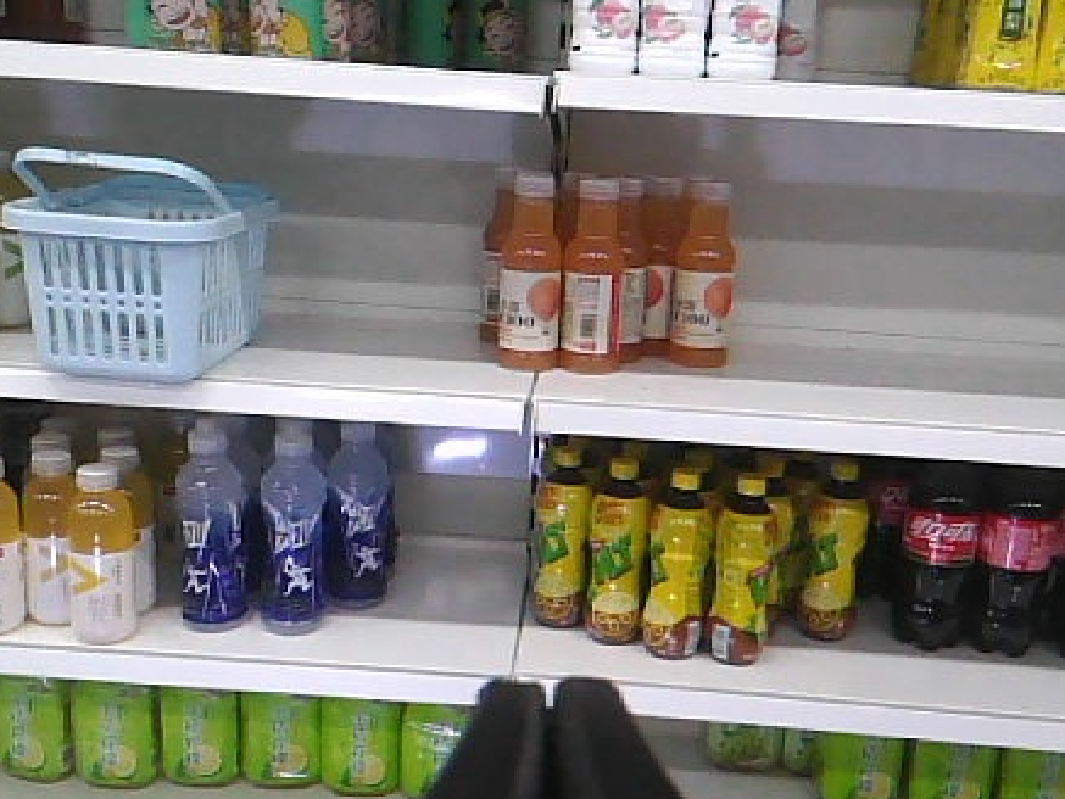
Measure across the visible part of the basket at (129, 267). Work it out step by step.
True size ≈ 24.2 cm
Opposite edges: (25, 257), (260, 281)
Apparent size = √((260 - 25)² + (281 - 257)²) = 236 px
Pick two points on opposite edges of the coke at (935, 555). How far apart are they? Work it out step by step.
True size ≈ 7.4 cm
Opposite edges: (902, 551), (972, 561)
Apparent size = √((972 - 902)² + (561 - 551)²) = 71 px
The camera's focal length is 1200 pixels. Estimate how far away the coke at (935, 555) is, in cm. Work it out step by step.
Distance = focal length × true size / apparent size = 1200 × 7.4 / 71 = 125.1 cm
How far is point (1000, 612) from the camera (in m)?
1.321
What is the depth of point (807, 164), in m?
1.400
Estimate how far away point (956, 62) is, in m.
1.167
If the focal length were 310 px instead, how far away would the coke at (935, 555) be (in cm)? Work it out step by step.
Distance = focal length × true size / apparent size = 310 × 7.4 / 71 = 32.3 cm
